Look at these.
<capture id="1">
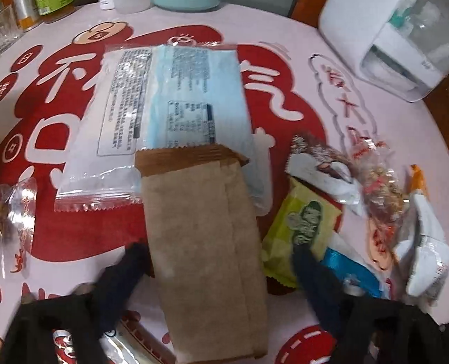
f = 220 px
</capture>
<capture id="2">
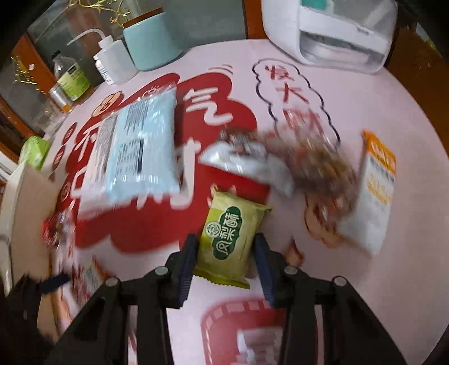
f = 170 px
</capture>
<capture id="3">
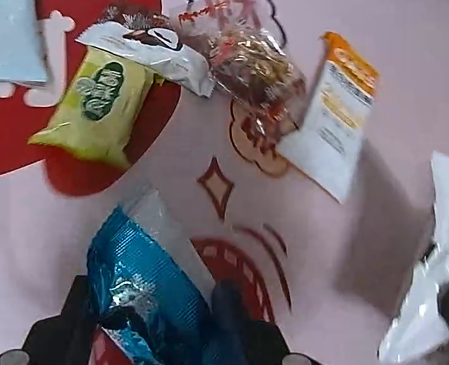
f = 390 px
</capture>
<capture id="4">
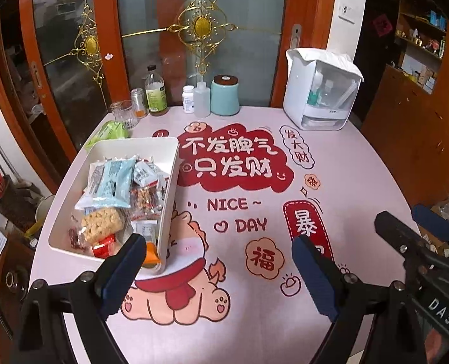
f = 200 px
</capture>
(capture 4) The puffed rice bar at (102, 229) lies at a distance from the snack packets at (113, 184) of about 100 mm.
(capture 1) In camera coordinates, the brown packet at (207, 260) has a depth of 100 mm.
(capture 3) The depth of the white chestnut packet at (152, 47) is 212 mm.
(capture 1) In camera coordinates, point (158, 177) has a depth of 107 mm.
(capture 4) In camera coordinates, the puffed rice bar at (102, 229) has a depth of 309 mm.
